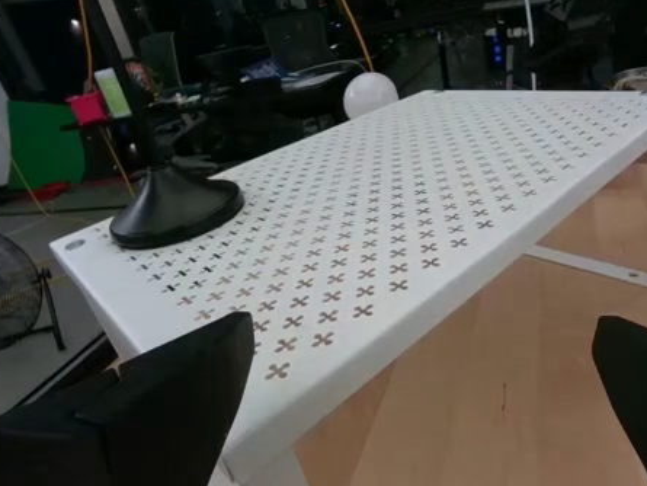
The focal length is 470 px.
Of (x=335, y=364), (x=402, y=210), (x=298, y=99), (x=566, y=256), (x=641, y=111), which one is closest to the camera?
(x=335, y=364)

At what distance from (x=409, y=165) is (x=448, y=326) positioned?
14.5 cm

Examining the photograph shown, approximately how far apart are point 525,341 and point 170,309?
0.24m

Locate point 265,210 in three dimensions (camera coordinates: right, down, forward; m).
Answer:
(-0.029, -0.017, 0.248)

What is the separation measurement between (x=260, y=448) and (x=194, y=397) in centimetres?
3.8

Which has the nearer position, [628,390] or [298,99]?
[628,390]

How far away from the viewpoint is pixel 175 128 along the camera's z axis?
1.94 metres

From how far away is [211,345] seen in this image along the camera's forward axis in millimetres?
89

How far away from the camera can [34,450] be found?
5.3cm

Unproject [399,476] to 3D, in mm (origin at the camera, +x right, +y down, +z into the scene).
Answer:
(41, 127, 249)

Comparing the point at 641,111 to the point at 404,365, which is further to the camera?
the point at 404,365

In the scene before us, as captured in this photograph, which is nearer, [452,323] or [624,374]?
[624,374]

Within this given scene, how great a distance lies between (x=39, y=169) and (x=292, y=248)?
8.249ft

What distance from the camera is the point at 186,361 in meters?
0.08

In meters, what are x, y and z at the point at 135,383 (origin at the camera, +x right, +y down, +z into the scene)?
(-0.028, 0.021, 0.074)

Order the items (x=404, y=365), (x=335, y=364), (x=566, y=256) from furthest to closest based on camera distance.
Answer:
(x=566, y=256) → (x=404, y=365) → (x=335, y=364)

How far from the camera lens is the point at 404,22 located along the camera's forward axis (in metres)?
2.09

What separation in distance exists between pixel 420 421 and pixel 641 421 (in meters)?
0.21

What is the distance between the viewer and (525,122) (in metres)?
0.28

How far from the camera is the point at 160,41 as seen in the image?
2211mm

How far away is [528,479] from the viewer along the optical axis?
227mm

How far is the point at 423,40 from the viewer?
2151 mm

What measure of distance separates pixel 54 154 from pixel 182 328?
8.188 feet
